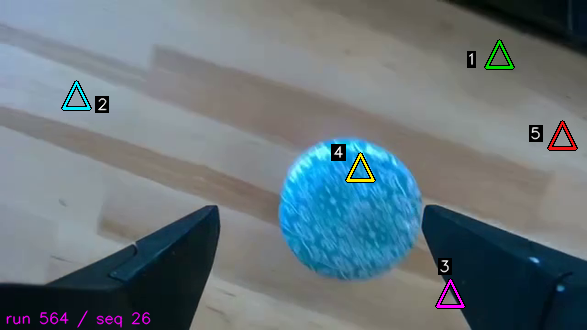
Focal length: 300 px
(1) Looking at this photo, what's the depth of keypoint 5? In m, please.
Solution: 0.164 metres.
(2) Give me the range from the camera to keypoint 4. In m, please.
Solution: 0.122 metres.
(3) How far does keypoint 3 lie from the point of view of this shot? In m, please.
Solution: 0.179 metres.
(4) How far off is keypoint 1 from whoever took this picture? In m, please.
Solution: 0.157 metres.
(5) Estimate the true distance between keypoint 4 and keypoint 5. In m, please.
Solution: 0.131 metres.
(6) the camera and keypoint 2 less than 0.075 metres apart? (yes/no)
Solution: No.
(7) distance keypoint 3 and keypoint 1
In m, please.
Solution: 0.140 metres.
